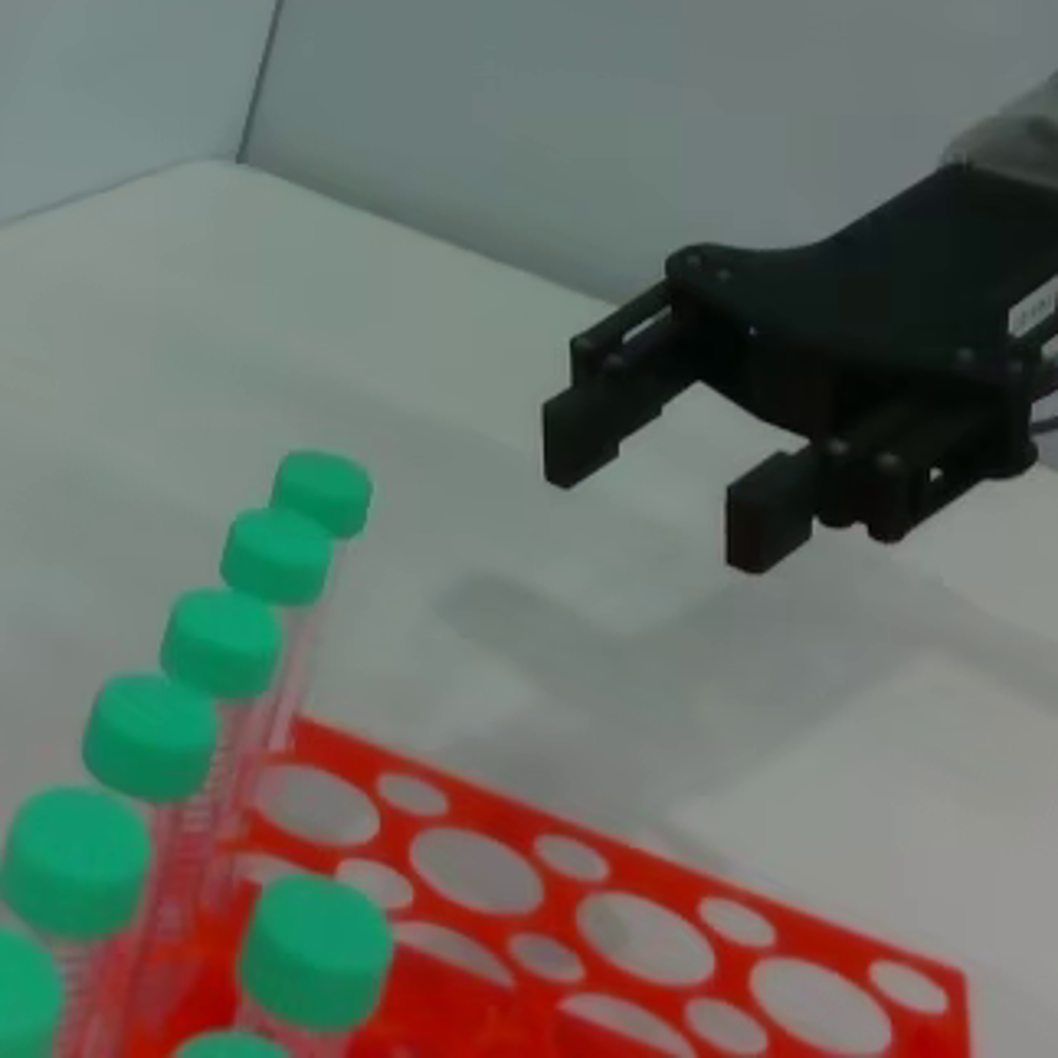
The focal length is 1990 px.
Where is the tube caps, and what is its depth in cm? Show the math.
Pixel: (224, 643)
Opposite edges: (168, 625), (276, 662)
Size in pixels = sqrt((276 - 168)**2 + (662 - 625)**2) = 114 px
Real size ~ 2.1 cm
Distance = focal length * real size / size in pixels = 1990 * 2.1 / 114 = 36.7 cm
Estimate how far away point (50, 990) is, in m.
0.266
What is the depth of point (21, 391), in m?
0.702
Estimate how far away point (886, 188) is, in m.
0.909
